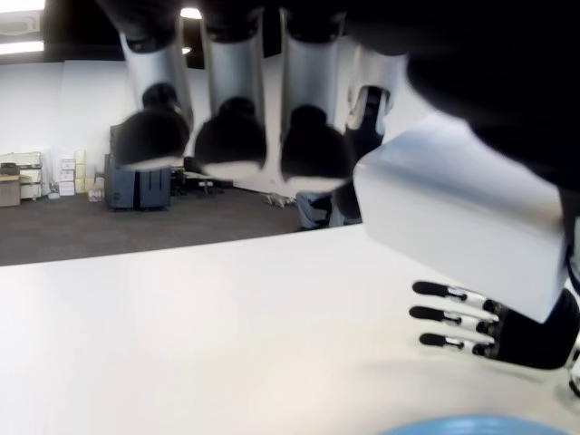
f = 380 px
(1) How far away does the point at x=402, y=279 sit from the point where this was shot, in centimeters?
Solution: 53.9 centimeters
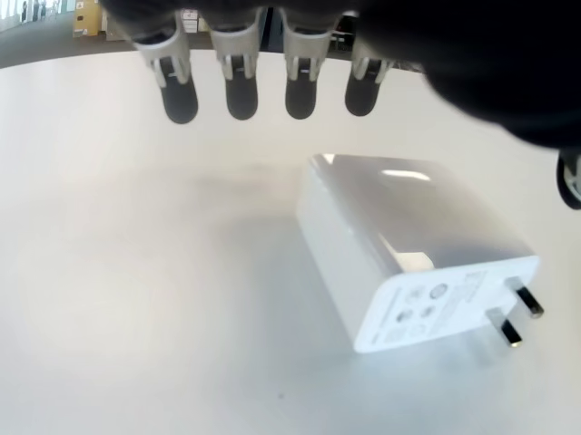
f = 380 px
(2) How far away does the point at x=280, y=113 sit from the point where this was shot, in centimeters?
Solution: 25.7 centimeters
